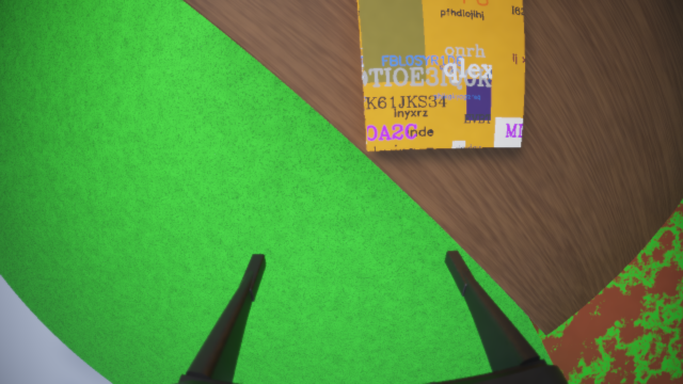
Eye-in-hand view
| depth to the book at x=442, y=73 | 20.7 centimeters |
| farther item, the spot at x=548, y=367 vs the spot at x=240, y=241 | The spot at x=240, y=241 |
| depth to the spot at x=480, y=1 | 18.1 centimeters |
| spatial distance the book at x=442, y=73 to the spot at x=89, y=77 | 170.6 centimeters |
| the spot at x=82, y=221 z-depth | 144.7 centimeters |
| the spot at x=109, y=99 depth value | 113.6 centimeters |
